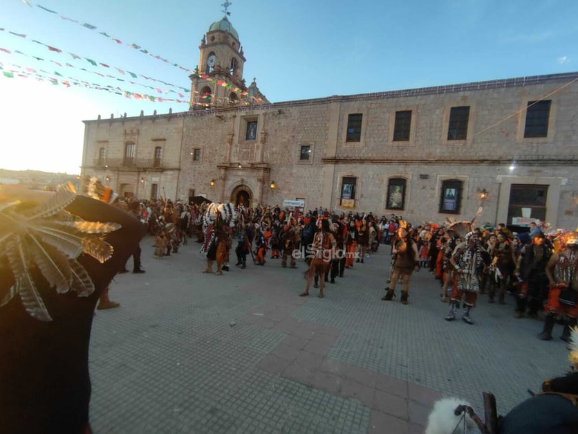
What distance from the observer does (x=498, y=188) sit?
15290mm

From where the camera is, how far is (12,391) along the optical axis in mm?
1024

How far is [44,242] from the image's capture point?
3.06 feet

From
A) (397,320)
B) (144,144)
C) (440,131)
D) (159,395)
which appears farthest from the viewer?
(144,144)

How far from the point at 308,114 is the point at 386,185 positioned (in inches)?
309

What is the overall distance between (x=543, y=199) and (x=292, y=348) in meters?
17.5

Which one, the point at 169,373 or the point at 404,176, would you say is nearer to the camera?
the point at 169,373

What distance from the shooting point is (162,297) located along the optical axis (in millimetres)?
5594

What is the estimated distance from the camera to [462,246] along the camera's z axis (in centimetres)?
591

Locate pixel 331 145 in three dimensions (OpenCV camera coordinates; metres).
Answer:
(3.05, -5.16, 19.46)

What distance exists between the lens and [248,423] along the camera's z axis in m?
2.59

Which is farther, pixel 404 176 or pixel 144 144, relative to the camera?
pixel 144 144

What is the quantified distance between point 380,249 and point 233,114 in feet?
53.1

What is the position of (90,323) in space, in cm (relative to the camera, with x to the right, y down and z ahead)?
(-94, 50, 129)

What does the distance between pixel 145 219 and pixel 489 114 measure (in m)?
19.1

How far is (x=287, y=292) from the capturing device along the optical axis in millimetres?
6635

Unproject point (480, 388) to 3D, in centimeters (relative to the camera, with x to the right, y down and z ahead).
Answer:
(238, 213, 337)

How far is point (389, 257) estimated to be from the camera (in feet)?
44.6

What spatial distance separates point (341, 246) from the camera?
335 inches

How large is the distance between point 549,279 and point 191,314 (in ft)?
22.7

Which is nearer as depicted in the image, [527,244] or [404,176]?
[527,244]

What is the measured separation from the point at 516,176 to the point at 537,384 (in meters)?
15.3

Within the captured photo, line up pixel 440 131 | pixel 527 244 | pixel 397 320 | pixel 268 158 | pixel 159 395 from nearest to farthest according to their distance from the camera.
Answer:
pixel 159 395, pixel 397 320, pixel 527 244, pixel 440 131, pixel 268 158
